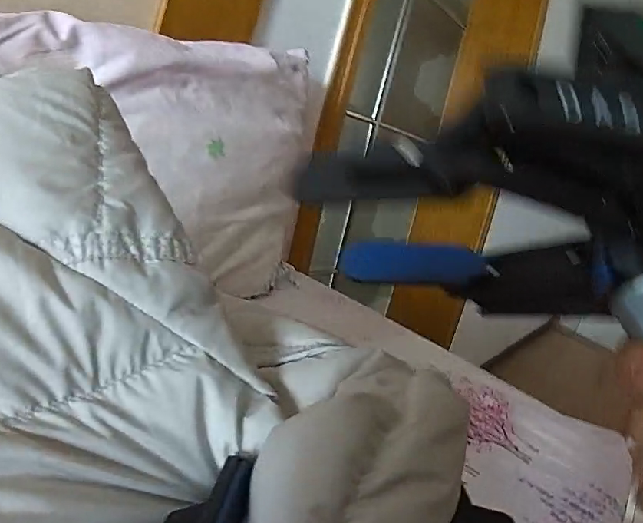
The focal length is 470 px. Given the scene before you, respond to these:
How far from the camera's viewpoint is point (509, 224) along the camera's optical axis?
170.7 centimetres

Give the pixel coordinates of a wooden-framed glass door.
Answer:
[421,48]

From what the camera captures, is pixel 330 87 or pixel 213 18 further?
pixel 330 87

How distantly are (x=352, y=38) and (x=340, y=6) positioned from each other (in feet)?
0.221

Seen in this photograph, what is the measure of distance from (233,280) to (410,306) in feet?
4.360

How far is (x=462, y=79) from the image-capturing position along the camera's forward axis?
1612 millimetres

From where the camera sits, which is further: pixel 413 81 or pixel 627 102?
pixel 413 81

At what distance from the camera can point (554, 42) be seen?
60.04 inches

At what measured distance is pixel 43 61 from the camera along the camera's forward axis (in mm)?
338

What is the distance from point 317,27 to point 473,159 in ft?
2.373

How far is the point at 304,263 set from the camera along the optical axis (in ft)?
2.864

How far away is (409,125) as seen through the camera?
1.577 m

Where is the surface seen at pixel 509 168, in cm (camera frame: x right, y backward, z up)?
(4.7, -11.2, 2.5)

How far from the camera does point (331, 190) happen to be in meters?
0.129

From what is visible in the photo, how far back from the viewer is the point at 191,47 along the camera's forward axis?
0.437 metres

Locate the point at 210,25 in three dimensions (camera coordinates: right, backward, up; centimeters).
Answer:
(-15.2, -58.4, 33.3)

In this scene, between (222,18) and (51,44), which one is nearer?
(51,44)

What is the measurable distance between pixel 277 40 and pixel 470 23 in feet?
3.998
